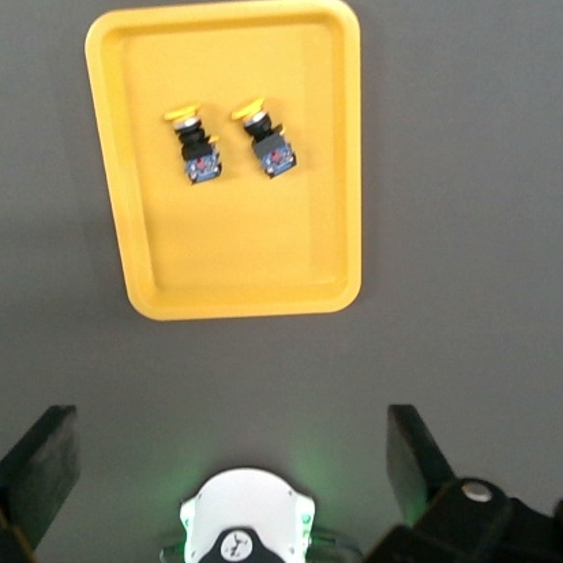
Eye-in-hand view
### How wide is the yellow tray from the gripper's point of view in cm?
26.4 centimetres

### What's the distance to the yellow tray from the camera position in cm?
60.9 centimetres

